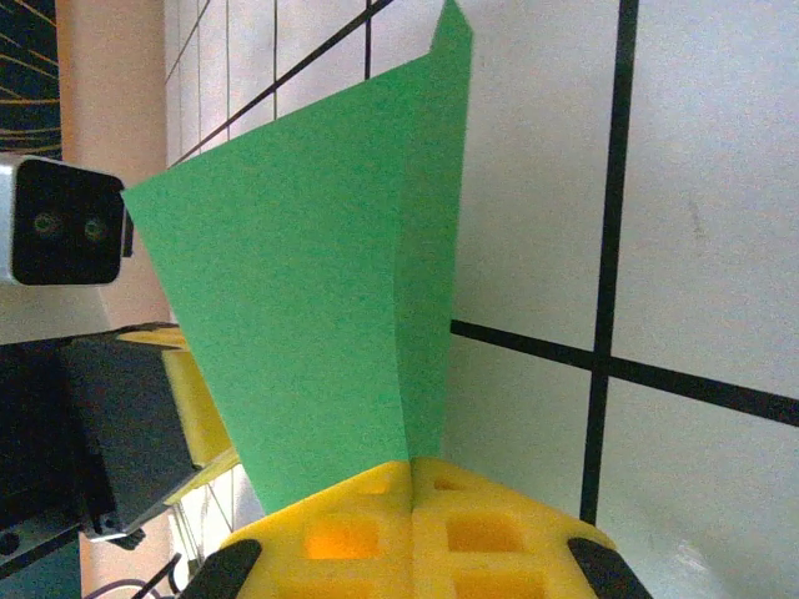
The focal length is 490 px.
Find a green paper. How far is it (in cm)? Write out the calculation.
Position in the image: (301, 242)
Edge pixels: (296, 113), (440, 434)
Span in pixels = sqrt((440 - 296)**2 + (434 - 113)**2) = 352 px
Real span ~ 7.4 cm
Distance from the camera = focal length * real span / span in pixels = 490 * 7.4 / 352 = 10.3 cm
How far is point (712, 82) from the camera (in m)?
0.077
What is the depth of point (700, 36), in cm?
7.8
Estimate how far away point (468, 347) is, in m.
0.130
